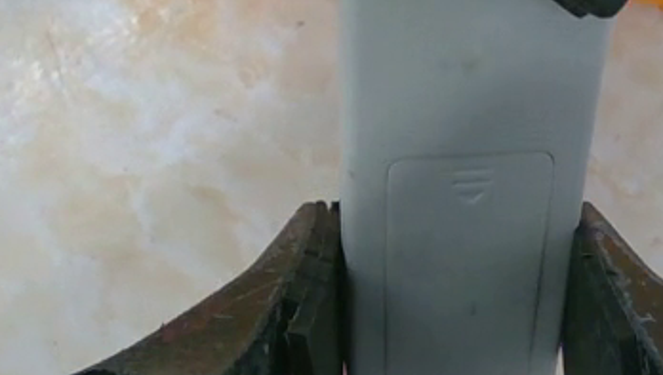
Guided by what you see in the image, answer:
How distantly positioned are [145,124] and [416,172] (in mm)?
224

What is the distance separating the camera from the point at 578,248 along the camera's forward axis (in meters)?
0.119

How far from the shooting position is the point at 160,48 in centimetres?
32.5

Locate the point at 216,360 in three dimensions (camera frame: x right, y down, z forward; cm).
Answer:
(-1.1, 1.7, 8.5)

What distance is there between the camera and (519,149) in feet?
0.370

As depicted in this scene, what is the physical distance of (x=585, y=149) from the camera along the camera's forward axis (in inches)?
4.49

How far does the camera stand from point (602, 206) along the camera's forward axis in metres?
0.303

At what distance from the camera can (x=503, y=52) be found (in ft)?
0.342

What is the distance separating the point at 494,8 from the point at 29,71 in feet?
0.865

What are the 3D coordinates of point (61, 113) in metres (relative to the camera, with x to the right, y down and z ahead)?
(-0.098, -0.028, 0.326)

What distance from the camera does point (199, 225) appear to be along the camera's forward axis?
0.318 metres

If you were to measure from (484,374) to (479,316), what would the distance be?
0.041 ft

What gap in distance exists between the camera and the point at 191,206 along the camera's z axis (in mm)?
319

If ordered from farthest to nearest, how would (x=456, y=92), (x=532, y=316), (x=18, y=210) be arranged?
(x=18, y=210) → (x=532, y=316) → (x=456, y=92)

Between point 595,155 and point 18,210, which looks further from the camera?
point 18,210

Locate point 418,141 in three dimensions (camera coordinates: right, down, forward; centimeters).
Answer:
(1.2, -0.6, 11.2)

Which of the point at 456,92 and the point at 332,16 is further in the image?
the point at 332,16

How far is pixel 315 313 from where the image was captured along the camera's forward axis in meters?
0.100

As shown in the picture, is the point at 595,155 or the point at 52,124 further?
the point at 52,124

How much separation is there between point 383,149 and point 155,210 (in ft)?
0.719

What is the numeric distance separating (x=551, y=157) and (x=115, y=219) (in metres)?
0.234

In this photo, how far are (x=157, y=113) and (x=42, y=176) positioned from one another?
46 mm

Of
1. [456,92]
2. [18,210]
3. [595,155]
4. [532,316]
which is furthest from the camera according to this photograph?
[18,210]
